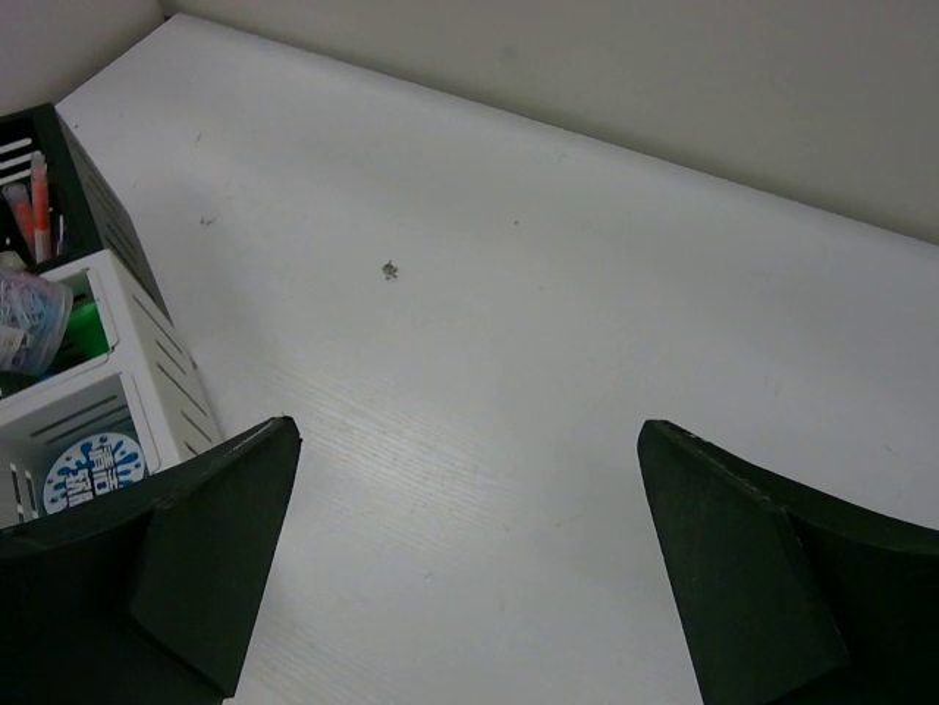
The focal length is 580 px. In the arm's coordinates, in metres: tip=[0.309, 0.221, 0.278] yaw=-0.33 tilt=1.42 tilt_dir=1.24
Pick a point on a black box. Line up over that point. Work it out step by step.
Black box: pixel (99, 223)
Where the gripper would land: (471, 606)
Gap right in the image ≈ -0.266 m
Gap up in the image ≈ 0.234 m
Image right, in the arm's axes = (cos(yaw), sin(yaw)) = (cos(-0.33), sin(-0.33)) = (0.946, -0.324)
Image up, in the arm's axes = (-sin(yaw), cos(yaw)) = (0.324, 0.946)
Move = gap right × image right + gap up × image up = -0.266 × (0.946, -0.324) + 0.234 × (0.324, 0.946) = (-0.176, 0.308) m
New position = tip + move = (0.309, 0.221) + (-0.176, 0.308) = (0.133, 0.529) m
Length of the move = √((-0.176)² + 0.308²) = 0.355 m
Lined up to begin with (within 0.02 m)? 0.355 ≥ 0.02, so no
